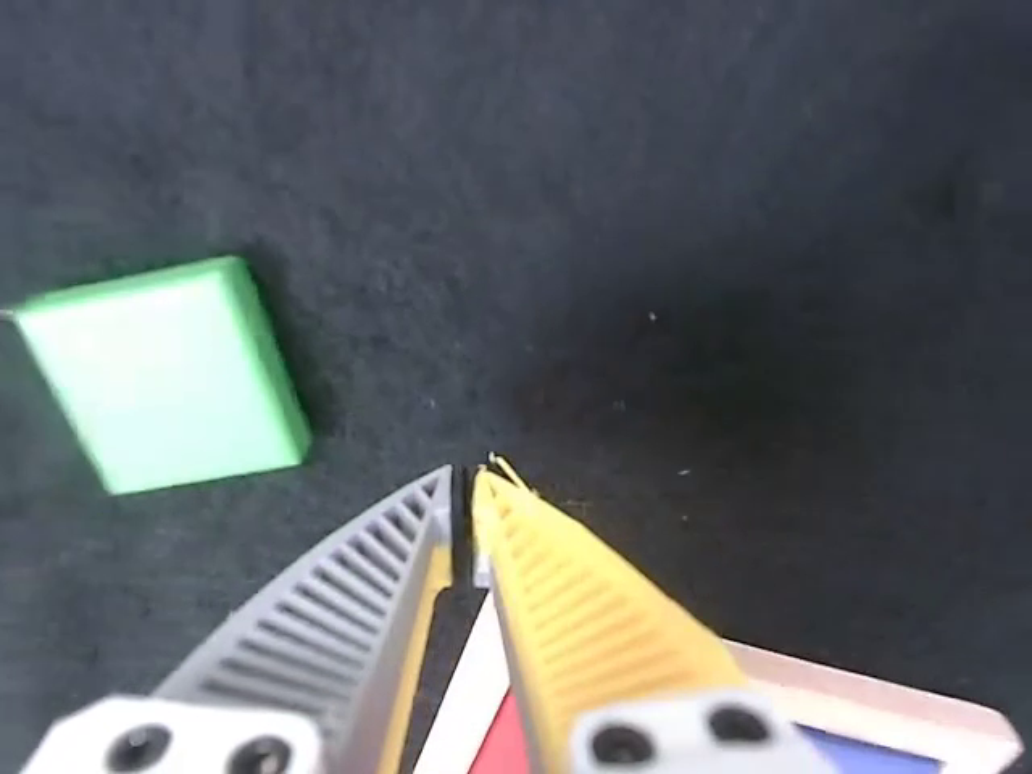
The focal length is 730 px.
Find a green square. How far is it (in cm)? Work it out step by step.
Location: (163, 366)
Edge pixels: (60, 402), (279, 356)
Size in the image = √((279 − 60)² + (402 − 356)²) = 224 px
Actual size ≈ 3.5 cm
Depth = focal length × actual size / size in the image = 730 × 3.5 / 224 = 11.4 cm
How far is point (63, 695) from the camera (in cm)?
16.8
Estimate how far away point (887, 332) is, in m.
0.119
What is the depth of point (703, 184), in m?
0.108
